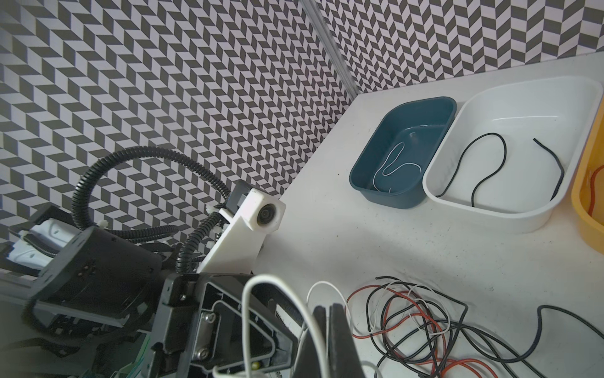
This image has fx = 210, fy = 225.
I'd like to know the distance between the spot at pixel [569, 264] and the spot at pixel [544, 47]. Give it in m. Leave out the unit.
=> 0.439
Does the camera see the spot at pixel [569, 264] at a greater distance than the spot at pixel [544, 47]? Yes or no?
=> no
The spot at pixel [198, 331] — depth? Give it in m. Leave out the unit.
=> 0.138
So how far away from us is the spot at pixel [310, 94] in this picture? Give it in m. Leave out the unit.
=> 0.788
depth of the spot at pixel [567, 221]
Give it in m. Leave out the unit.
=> 0.274
